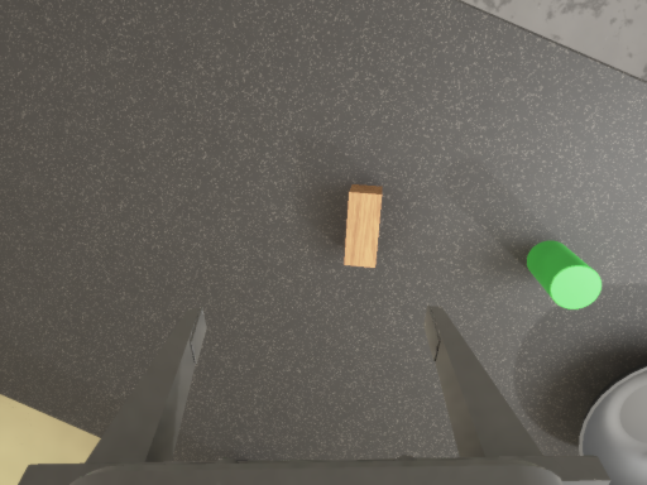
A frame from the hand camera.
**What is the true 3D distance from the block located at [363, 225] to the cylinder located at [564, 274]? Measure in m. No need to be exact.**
0.16 metres.

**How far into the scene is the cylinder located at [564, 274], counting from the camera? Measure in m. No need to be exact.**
0.34 metres.

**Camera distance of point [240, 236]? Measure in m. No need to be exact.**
0.43 metres.

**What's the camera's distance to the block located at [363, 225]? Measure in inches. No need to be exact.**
15 inches.

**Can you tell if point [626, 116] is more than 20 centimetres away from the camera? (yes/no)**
Yes.

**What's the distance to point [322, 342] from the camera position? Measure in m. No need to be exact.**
0.46 metres.

